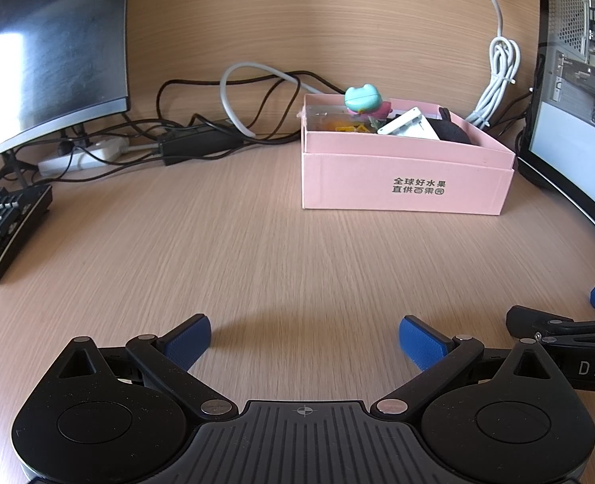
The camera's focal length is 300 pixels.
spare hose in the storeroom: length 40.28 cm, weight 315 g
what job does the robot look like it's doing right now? nothing clear yet, gripper's just open and empty
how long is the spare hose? 40.28 cm
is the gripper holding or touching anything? no, its jaws are open with nothing between them.
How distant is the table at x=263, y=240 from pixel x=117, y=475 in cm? about 19.3 centimeters
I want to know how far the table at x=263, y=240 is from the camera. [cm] about 22.3 centimeters
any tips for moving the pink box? keep it level so nothing spills out
